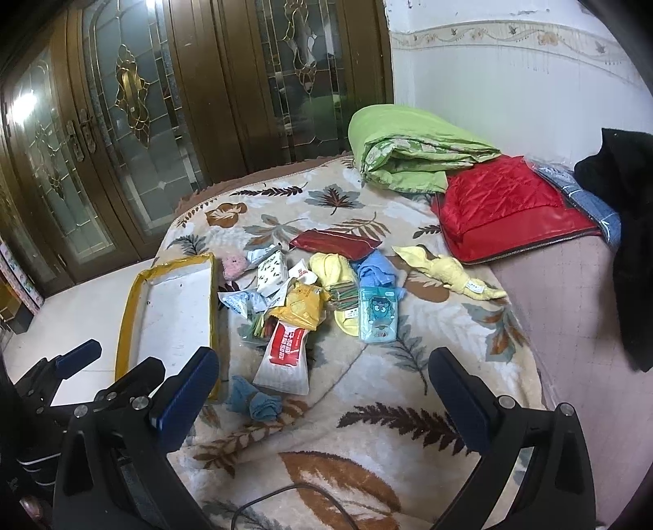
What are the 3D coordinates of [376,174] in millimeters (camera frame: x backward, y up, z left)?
(-508, 221, -114)

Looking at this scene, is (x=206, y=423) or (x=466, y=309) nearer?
(x=206, y=423)

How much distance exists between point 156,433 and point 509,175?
54.0 centimetres

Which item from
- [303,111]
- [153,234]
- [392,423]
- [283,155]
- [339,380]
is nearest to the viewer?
[392,423]

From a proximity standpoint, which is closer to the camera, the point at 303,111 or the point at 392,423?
the point at 392,423

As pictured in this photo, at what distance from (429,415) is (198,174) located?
134.0 cm

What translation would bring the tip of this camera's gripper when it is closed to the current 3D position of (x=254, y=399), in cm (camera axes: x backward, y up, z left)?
(-13.7, -11.0, 8.3)

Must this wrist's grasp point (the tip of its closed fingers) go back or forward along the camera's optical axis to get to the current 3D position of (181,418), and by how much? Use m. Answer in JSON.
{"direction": "back", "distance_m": 0.059}

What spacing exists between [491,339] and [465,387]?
319mm

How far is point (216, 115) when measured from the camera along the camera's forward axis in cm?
90.6

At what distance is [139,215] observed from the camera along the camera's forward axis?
1.155 m

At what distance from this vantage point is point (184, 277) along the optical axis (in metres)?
0.472

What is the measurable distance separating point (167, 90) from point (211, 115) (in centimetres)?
28.4

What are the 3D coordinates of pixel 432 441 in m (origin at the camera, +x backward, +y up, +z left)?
(-0.233, -0.198, -0.130)

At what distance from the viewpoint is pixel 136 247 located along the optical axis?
127.3 centimetres

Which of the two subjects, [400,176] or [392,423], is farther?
[400,176]

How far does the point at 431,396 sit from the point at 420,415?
30 millimetres

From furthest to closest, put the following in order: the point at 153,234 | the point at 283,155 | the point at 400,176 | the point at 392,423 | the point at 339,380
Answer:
1. the point at 153,234
2. the point at 283,155
3. the point at 400,176
4. the point at 339,380
5. the point at 392,423

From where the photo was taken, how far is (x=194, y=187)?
1146mm

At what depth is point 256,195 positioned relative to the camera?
0.687m

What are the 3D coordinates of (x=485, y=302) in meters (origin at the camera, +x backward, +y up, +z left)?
(-0.360, -0.044, -0.274)

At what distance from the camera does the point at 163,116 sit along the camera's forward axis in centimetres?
84.2

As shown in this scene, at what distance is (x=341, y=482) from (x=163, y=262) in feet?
1.951

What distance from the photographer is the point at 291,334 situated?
0.322 meters

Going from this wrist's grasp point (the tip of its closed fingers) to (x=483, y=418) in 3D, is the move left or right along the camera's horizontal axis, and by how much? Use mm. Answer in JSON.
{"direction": "right", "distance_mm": 52}

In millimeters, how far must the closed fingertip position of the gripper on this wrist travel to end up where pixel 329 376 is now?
204

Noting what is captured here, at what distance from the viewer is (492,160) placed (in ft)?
1.684
